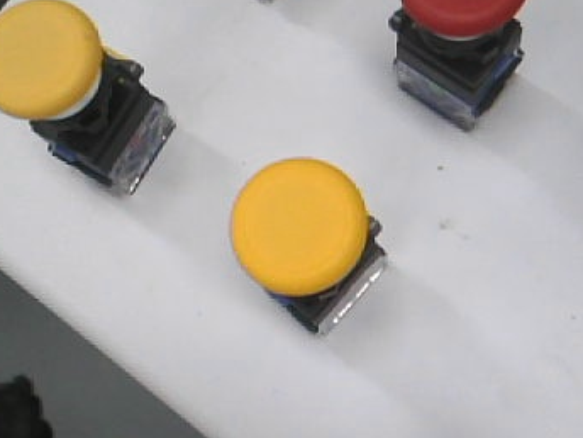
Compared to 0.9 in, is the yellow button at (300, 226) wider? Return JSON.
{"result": true}
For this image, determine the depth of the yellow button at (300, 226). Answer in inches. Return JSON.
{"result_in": 8.8}
